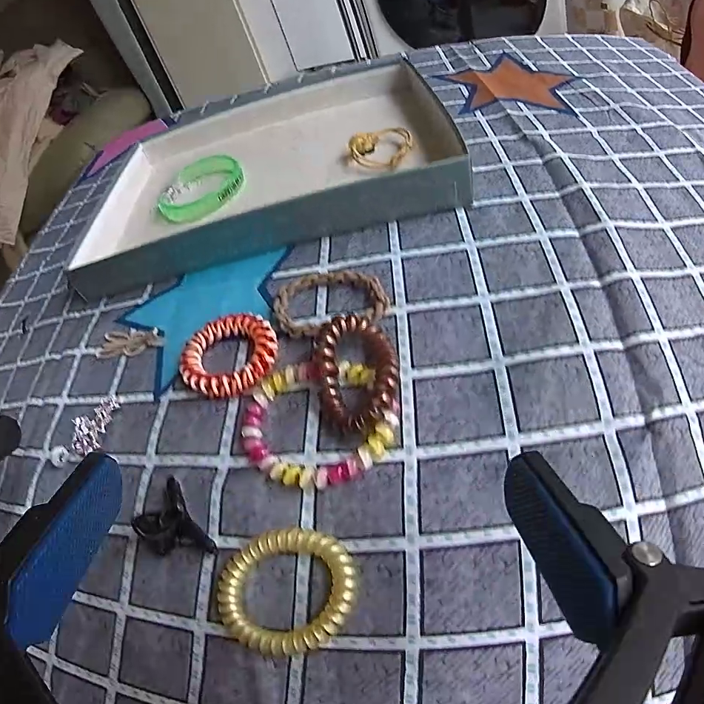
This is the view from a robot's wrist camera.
Prompt: Find the true width of the orange coil near (239, 325). (Unit: centimetres) Roughly is fine.
Response: 5 cm

Prompt: What's the range from the camera to the cloth near (638, 305) (centimetres)? Roughly is fine.
Response: 18 cm

Prompt: closer one? the tray near (288, 138) / the orange coil near (239, 325)
Response: the orange coil

Prompt: Please compute the straight-line distance between the tray near (288, 138) and the cloth near (638, 305). (Unit: centimetres) Roughly is fine.
Response: 32 cm

